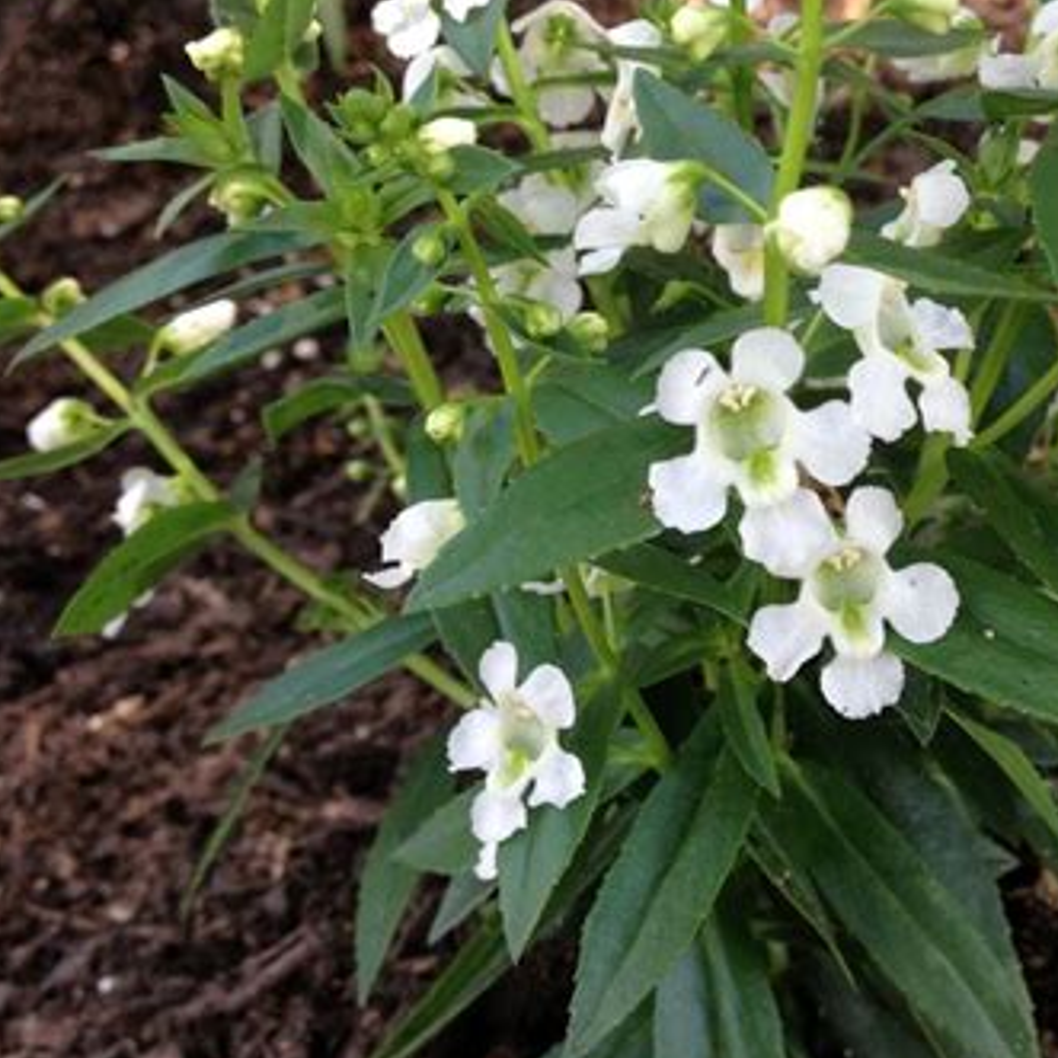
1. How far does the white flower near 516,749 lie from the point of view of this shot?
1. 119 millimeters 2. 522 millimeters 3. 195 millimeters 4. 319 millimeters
2
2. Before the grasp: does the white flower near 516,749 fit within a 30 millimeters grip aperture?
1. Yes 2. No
1
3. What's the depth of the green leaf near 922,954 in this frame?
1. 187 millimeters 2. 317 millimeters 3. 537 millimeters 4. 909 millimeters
3
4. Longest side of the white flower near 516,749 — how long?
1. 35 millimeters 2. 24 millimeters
1
